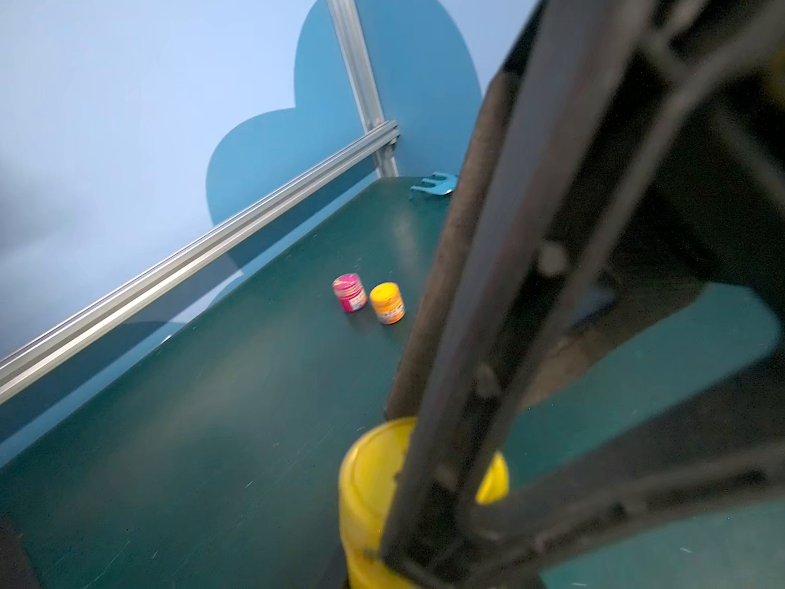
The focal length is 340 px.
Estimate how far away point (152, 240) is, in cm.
45.5
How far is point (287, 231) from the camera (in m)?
0.59
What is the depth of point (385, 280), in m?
0.45
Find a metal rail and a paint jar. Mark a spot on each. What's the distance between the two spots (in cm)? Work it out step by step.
Metal rail: pixel (100, 323), depth ≈ 39.7 cm
Paint jar: pixel (387, 300), depth ≈ 36.7 cm
Gap in the image plane ≈ 34.1 cm
Depth gap = 39.7 - 36.7 = 3.0 cm
Total distance = sqrt(gap in the image plane^2 + depth gap^2) = sqrt(34.1^2 + 3.0^2) = 34.2 cm
